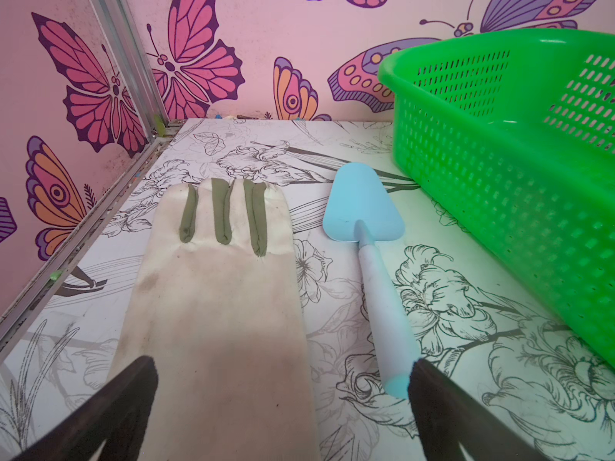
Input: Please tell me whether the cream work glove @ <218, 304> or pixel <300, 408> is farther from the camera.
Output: the cream work glove @ <218, 304>
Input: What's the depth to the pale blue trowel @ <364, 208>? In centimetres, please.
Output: 25.5 cm
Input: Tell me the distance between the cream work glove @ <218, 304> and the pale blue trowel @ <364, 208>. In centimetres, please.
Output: 15.5 cm
